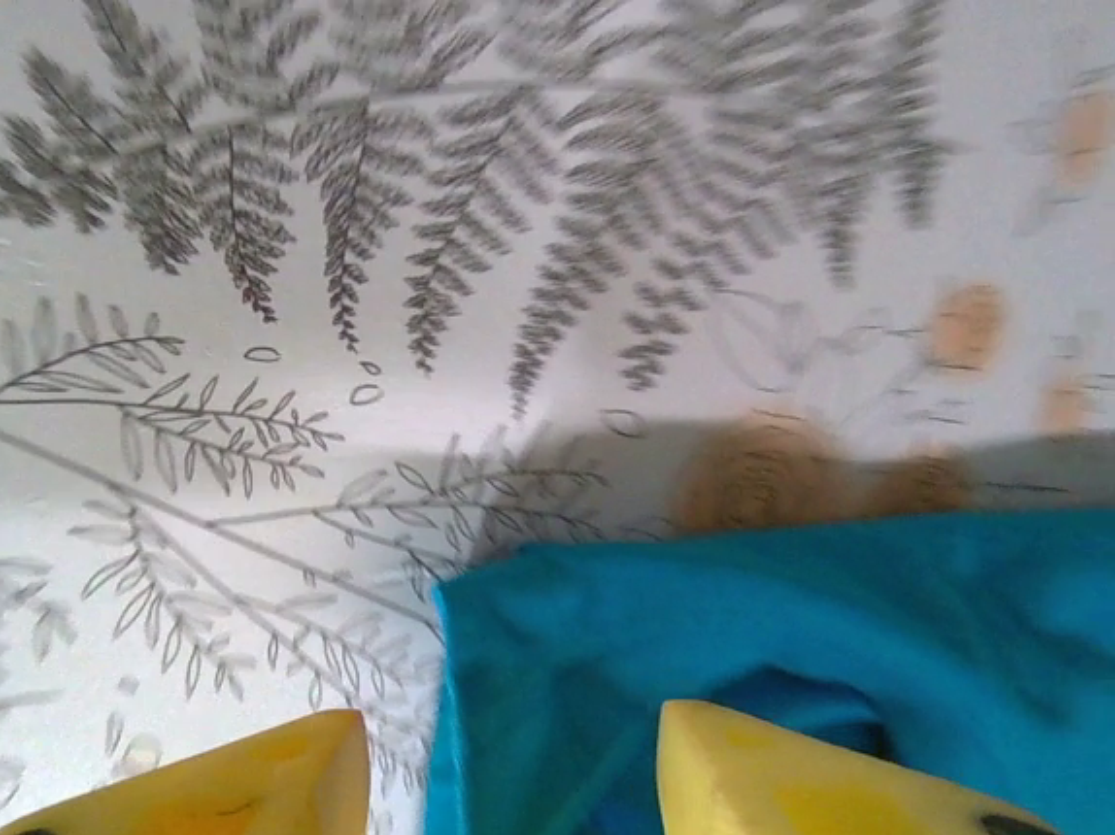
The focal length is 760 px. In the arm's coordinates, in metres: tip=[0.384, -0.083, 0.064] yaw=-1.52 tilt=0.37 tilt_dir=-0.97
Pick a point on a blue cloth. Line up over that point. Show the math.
Blue cloth: pixel (945, 641)
Spot straight below the gripper: (459, 646)
Gap right in the picture ≈ 0.088 m
Gap up in the picture ≈ -0.009 m
Picture right, in the arm's axes = (cos(yaw), sin(yaw)) = (cos(-1.52), sin(-1.52)) = (0.051, -0.999)
Picture up, in the arm's axes = (-sin(yaw), cos(yaw)) = (0.999, 0.051)
Move = gap right · picture right + gap up · picture up = 0.088 · (0.051, -0.999) + (-0.009) · (0.999, 0.051) = (-0.005, -0.088) m
New position = tip + move = (0.384, -0.083) + (-0.005, -0.088) = (0.379, -0.171) m
Length of the move = √((-0.005)² + (-0.088)²) = 0.088 m
Already lined up (within 0.02 m)? 0.088 ≥ 0.02, so no
